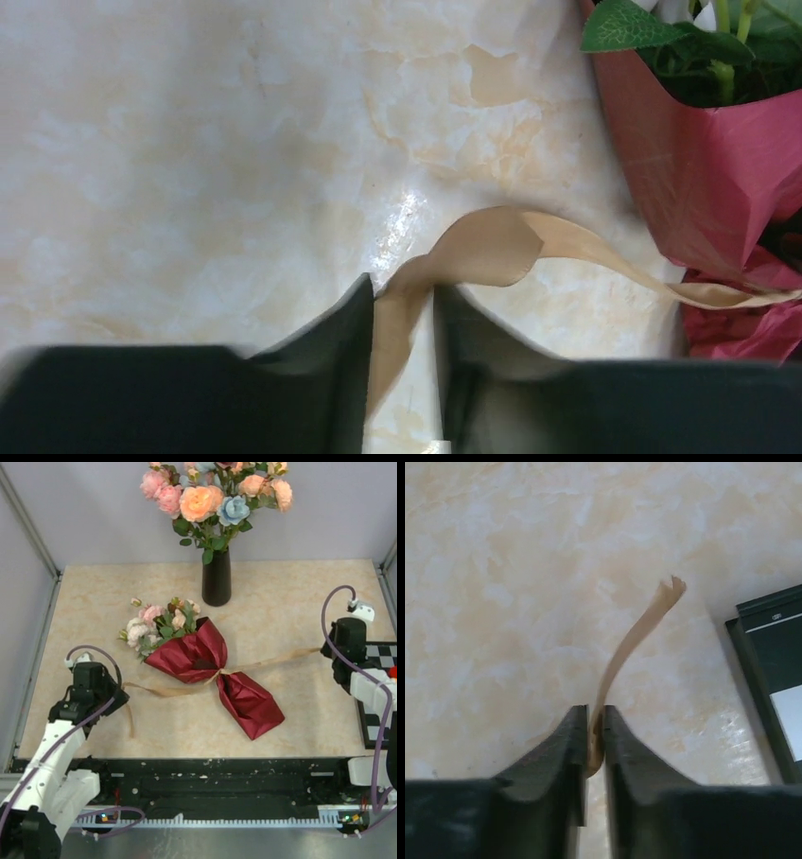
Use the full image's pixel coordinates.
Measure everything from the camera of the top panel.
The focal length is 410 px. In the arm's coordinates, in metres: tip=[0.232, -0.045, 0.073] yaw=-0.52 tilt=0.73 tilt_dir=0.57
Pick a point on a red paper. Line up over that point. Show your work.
Red paper: pixel (709, 159)
Going straight down, the gripper lands at: (360, 238)
Gap right in the picture: about 0.107 m
Gap up in the picture: about 0.043 m
Picture right, in the arm's axes = (cos(yaw), sin(yaw)) = (cos(-0.52), sin(-0.52)) = (0.868, -0.497)
Picture up, in the arm's axes = (-sin(yaw), cos(yaw)) = (0.497, 0.868)
Move = gap right * picture right + gap up * picture up = 0.107 * (0.868, -0.497) + 0.043 * (0.497, 0.868) = (0.114, -0.016) m
Goal = tip + move = (0.232, -0.045) + (0.114, -0.016) = (0.346, -0.061) m
Distance to move = sqrt(0.114^2 + (-0.016)^2) = 0.115 m
Lined up before the move (within 0.02 m)? 0.115 >= 0.02, so no
